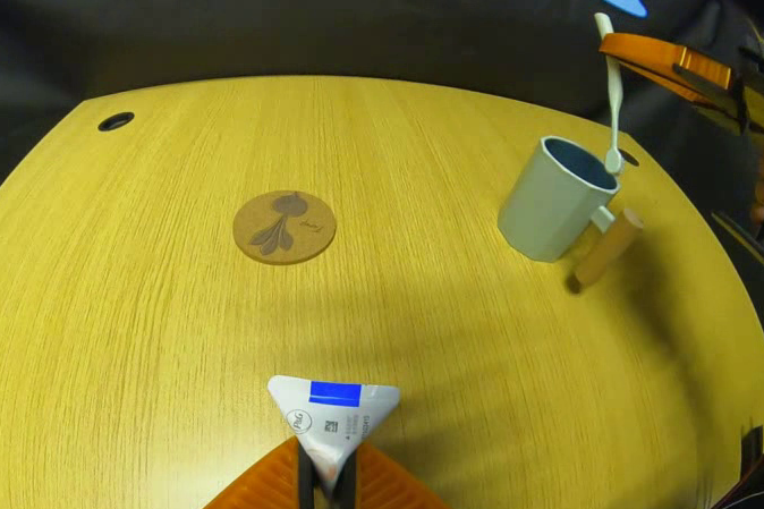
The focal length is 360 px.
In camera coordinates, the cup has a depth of 199 millimetres.
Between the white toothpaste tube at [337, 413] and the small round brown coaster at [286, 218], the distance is 168 millimetres.
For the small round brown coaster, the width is 70 millimetres.
